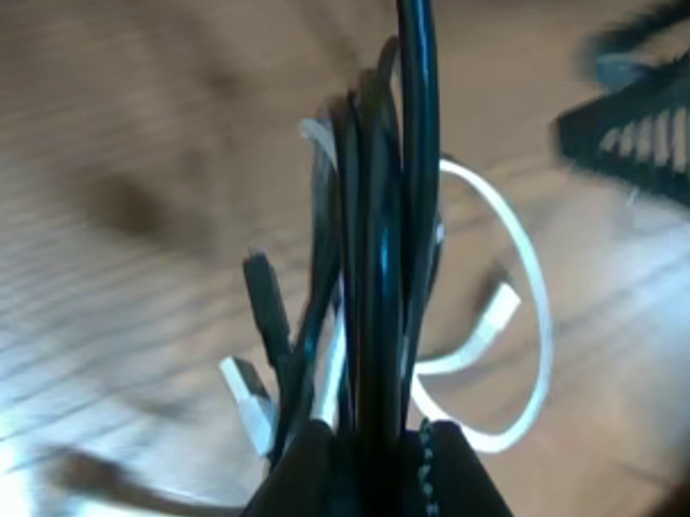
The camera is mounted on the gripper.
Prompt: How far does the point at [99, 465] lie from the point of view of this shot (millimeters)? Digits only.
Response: 245

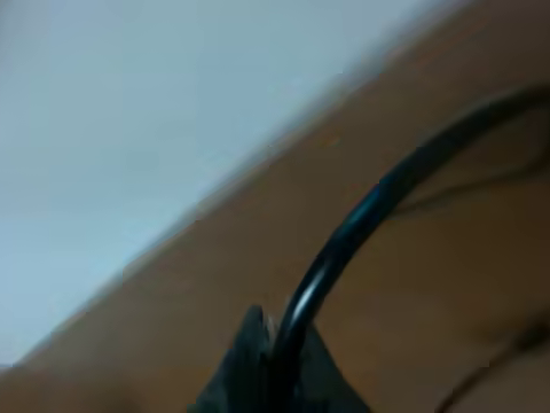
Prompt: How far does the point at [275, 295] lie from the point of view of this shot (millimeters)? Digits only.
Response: 453

